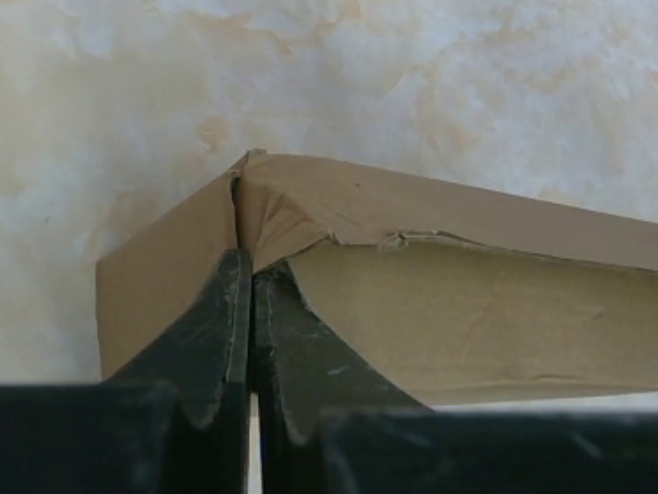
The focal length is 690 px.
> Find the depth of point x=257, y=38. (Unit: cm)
28.8 cm
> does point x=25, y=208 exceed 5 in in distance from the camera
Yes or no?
yes
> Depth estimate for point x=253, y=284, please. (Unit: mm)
122 mm
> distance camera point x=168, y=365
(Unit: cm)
8.5 cm
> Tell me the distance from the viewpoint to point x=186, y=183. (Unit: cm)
25.1 cm
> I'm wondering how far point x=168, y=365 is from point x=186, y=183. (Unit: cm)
17.3 cm
